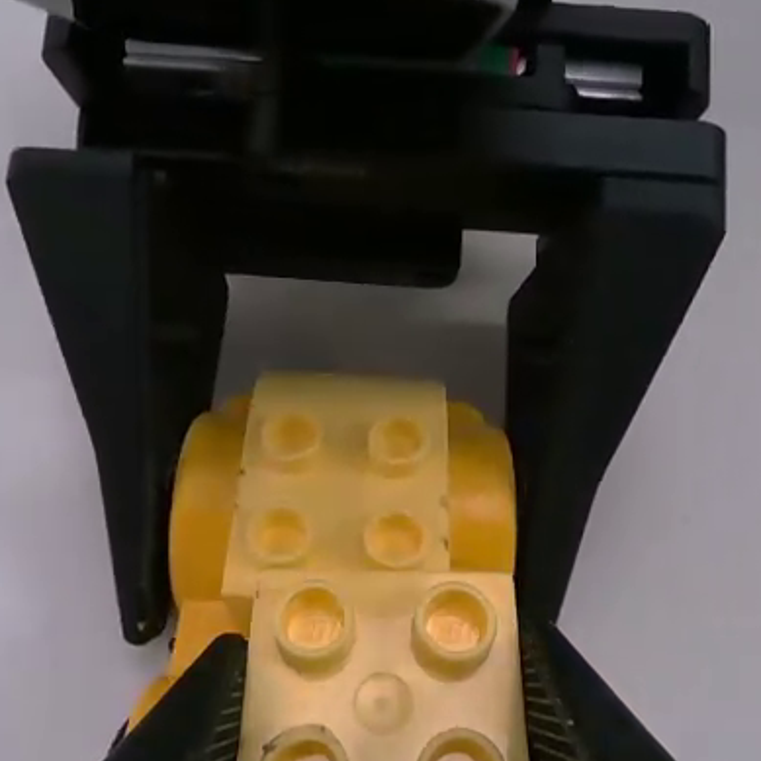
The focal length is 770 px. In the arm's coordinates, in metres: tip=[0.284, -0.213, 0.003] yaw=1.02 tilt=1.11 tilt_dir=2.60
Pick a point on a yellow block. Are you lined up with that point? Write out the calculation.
Yellow block: at (384, 701)
Going straight down, the gripper lands at: (384, 671)
Gap right in the image ≈ 0.000 m
Gap up in the image ≈ -0.006 m
Image right, in the arm's axes = (cos(yaw), sin(yaw)) = (cos(1.02), sin(1.02)) = (0.523, 0.852)
Image up, in the arm's axes = (-sin(yaw), cos(yaw)) = (-0.852, 0.523)
Move = gap right · image right + gap up · image up = 0.000 · (0.523, 0.852) + (-0.006) · (-0.852, 0.523) = (0.005, -0.003) m
Goal = tip + move = (0.284, -0.213) + (0.005, -0.003) = (0.289, -0.216) m
Distance to move = √(0.005² + (-0.003)²) = 0.006 m
Lined up (within 0.02 m)? 0.006 < 0.02, so yes
